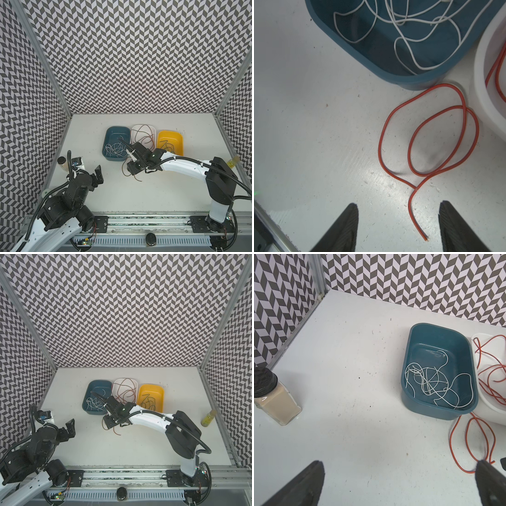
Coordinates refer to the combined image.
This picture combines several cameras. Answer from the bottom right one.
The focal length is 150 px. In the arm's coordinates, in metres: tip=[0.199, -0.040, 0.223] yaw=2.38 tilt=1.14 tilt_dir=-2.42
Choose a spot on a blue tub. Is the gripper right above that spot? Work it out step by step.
Blue tub: pixel (428, 408)
Going straight down, the gripper lands at: (365, 491)
Gap right in the image ≈ 0.116 m
Gap up in the image ≈ 0.129 m
Image right, in the arm's axes = (cos(yaw), sin(yaw)) = (cos(2.38), sin(2.38)) = (-0.724, 0.690)
Image up, in the arm's axes = (-sin(yaw), cos(yaw)) = (-0.690, -0.724)
Move = gap right × image right + gap up × image up = 0.116 × (-0.724, 0.690) + 0.129 × (-0.690, -0.724) = (-0.173, -0.013) m
New position = tip + move = (0.199, -0.040) + (-0.173, -0.013) = (0.026, -0.053) m
Distance to move = √((-0.173)² + (-0.013)²) = 0.173 m
Lined up (within 0.02 m)? 0.173 ≥ 0.02, so no
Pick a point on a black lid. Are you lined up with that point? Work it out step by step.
Black lid: pixel (263, 391)
Going straight down, the gripper lands at: (365, 491)
Gap right in the image ≈ -0.175 m
Gap up in the image ≈ 0.115 m
Image right, in the arm's axes = (cos(yaw), sin(yaw)) = (cos(2.38), sin(2.38)) = (-0.724, 0.690)
Image up, in the arm's axes = (-sin(yaw), cos(yaw)) = (-0.690, -0.724)
Move = gap right × image right + gap up × image up = -0.175 × (-0.724, 0.690) + 0.115 × (-0.690, -0.724) = (0.047, -0.204) m
New position = tip + move = (0.199, -0.040) + (0.047, -0.204) = (0.246, -0.244) m
Distance to move = √(0.047² + (-0.204)²) = 0.209 m
Lined up (within 0.02 m)? 0.209 ≥ 0.02, so no
